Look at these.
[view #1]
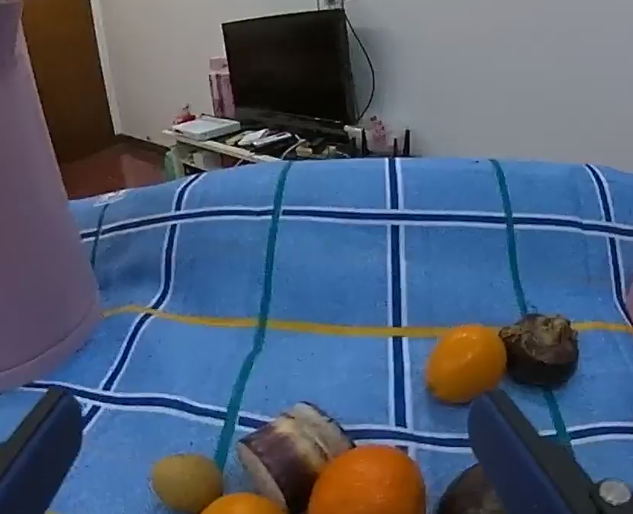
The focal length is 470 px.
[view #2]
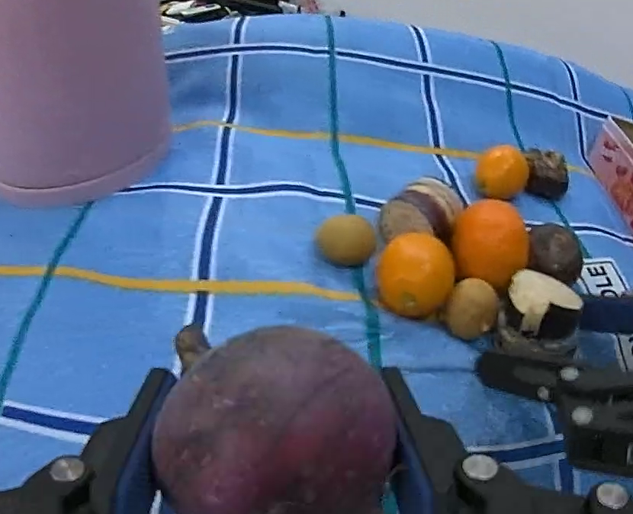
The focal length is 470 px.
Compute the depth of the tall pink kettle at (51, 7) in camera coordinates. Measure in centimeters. 18.2
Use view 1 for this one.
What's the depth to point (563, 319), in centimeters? 21.5
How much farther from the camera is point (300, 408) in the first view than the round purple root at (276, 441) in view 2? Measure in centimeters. 10.2
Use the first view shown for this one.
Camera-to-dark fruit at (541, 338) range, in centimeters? 21.2
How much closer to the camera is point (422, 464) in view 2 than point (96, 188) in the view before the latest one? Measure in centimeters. 299.1
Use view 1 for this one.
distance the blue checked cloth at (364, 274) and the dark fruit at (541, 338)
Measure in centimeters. 11.6
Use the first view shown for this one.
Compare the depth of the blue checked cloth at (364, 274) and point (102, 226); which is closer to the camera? blue checked cloth at (364, 274)
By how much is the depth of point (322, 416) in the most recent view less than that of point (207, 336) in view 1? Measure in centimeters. 18.9
